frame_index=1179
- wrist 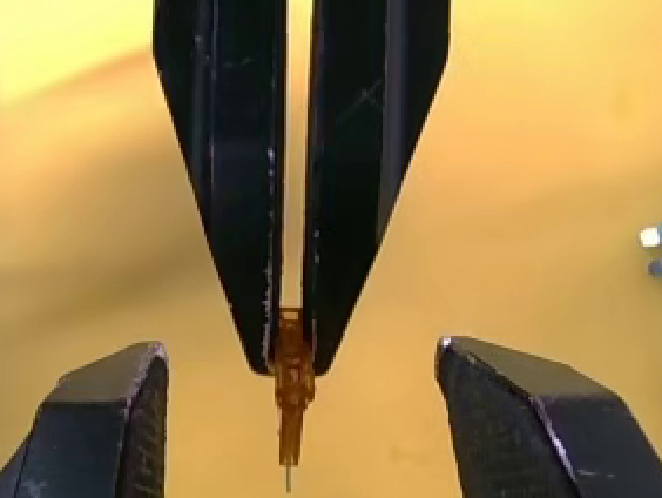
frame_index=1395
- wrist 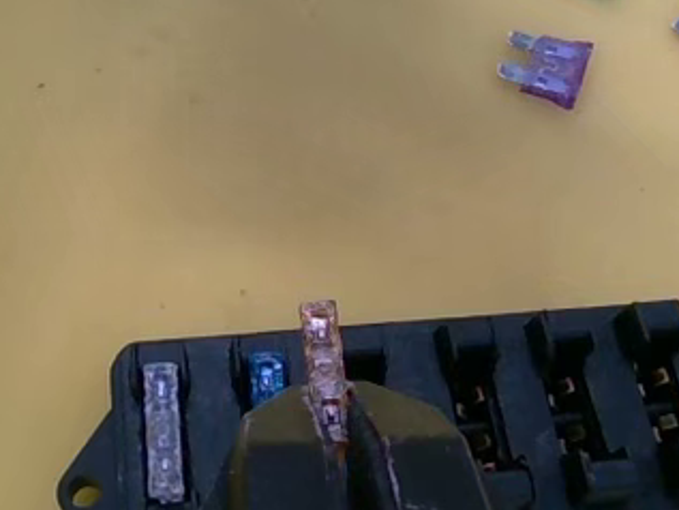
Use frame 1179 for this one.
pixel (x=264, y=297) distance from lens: 0.103 m
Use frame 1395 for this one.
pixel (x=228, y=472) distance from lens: 0.072 m
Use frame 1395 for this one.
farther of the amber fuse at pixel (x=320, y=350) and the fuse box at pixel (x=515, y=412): The fuse box
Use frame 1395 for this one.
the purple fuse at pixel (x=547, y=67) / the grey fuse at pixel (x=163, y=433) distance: 0.127 m
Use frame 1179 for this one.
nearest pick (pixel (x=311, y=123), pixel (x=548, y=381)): Pixel (x=548, y=381)
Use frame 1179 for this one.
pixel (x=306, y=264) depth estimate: 0.107 m
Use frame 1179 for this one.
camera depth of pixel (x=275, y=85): 0.105 m
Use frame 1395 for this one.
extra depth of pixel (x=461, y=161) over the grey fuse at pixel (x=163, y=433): 0.066 m
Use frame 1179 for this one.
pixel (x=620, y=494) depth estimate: 0.069 m
